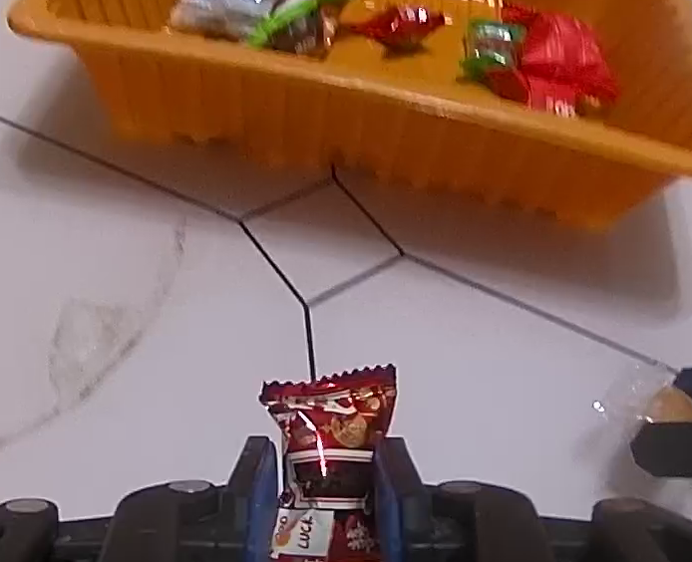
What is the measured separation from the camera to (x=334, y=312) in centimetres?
25.9

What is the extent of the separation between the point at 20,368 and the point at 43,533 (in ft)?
0.511

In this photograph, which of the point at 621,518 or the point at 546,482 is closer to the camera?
the point at 621,518

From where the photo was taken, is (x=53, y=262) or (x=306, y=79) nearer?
(x=306, y=79)

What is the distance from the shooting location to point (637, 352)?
0.267m

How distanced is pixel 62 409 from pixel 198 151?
0.402 feet

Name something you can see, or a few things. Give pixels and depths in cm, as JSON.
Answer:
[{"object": "dark red snack packet", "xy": [331, 445], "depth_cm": 15.6}, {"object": "biscuit", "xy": [668, 406], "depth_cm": 21.6}, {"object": "orange tray", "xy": [548, 186], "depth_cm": 27.8}]

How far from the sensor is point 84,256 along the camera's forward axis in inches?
10.12

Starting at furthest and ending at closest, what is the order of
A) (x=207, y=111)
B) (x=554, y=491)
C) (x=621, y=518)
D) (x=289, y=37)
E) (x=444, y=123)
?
(x=289, y=37) > (x=207, y=111) > (x=444, y=123) > (x=554, y=491) > (x=621, y=518)

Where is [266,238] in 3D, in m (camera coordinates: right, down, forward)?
(-0.029, -0.016, 0.274)

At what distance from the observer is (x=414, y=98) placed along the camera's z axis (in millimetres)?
229

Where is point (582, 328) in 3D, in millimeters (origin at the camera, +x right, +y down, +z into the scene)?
(89, 18, 270)

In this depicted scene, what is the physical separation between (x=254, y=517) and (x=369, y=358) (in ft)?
0.474

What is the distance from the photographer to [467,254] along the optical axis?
0.928 feet

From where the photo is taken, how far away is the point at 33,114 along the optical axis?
0.971 feet

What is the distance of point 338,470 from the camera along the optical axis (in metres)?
0.153

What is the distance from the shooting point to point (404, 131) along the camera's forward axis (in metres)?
0.261

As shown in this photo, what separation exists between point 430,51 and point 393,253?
0.130 meters
